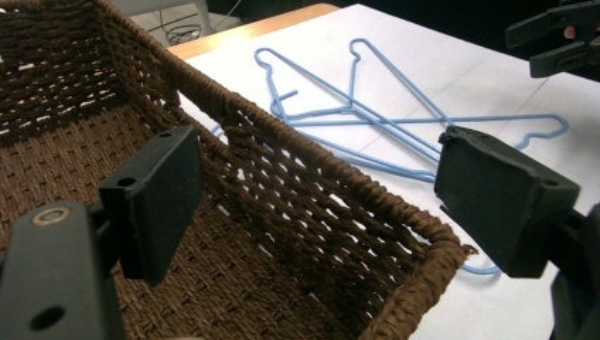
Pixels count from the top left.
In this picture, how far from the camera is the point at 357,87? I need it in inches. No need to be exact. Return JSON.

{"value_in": 17}

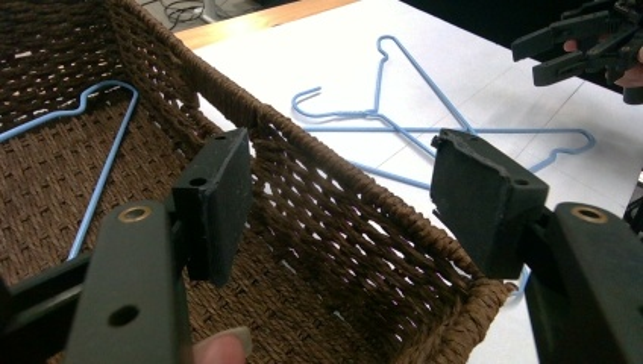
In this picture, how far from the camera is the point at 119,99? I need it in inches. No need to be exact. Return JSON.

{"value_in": 14}

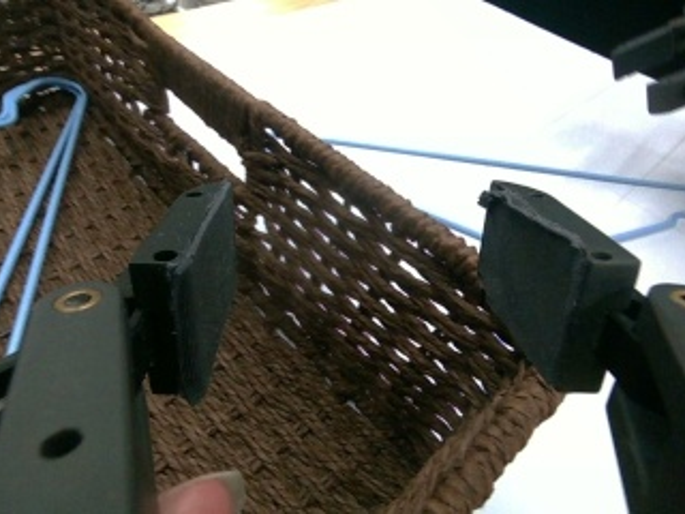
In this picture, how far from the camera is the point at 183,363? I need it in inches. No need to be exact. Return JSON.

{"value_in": 3}

